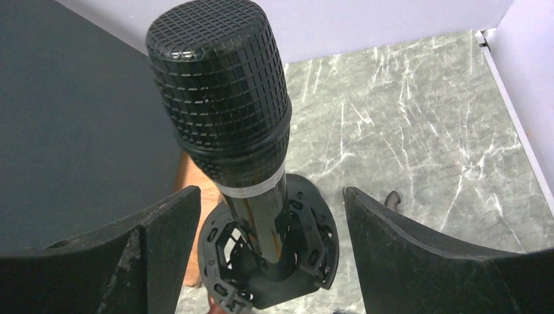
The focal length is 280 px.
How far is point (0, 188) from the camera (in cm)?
29.2
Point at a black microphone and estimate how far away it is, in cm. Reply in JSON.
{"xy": [210, 39], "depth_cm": 7.4}
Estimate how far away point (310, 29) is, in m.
0.460
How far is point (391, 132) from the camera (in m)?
0.449
